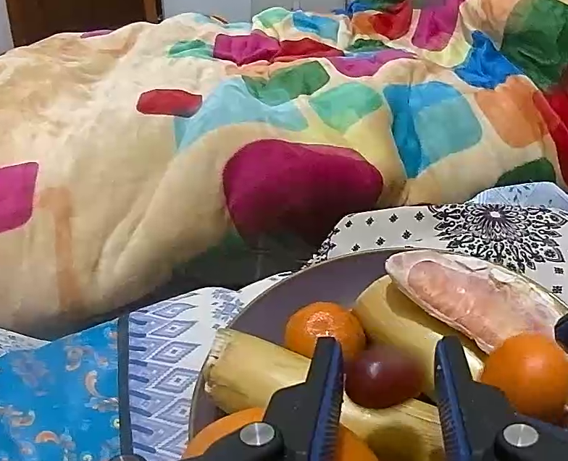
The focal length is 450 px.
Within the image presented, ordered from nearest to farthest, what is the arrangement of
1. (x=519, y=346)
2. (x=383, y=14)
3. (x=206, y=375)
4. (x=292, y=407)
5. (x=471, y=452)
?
(x=471, y=452)
(x=292, y=407)
(x=519, y=346)
(x=206, y=375)
(x=383, y=14)

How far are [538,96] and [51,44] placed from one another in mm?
860

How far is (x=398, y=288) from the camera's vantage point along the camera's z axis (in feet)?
0.595

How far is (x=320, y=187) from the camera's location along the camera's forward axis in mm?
397

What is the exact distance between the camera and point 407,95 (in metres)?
0.521

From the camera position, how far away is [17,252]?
0.402 meters

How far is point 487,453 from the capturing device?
0.067m

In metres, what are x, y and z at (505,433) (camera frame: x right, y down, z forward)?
(0.039, 0.038, 0.069)

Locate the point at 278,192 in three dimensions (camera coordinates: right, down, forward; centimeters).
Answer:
(-0.5, -3.3, 38.8)

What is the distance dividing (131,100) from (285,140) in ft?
0.805

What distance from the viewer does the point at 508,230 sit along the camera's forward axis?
0.264m

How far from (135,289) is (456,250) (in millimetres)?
285

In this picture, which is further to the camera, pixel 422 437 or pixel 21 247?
pixel 21 247

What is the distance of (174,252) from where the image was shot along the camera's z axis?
396mm

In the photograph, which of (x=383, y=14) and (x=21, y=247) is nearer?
(x=21, y=247)

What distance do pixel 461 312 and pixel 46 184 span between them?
431 millimetres

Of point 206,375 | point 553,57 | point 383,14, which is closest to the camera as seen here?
point 206,375

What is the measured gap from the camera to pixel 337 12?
3.337 feet

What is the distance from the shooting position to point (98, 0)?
6.839 ft

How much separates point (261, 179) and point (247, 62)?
0.487m

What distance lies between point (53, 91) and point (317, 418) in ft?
2.149

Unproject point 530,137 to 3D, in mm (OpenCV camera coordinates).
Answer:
(293, -116, 471)

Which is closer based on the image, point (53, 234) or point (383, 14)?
point (53, 234)
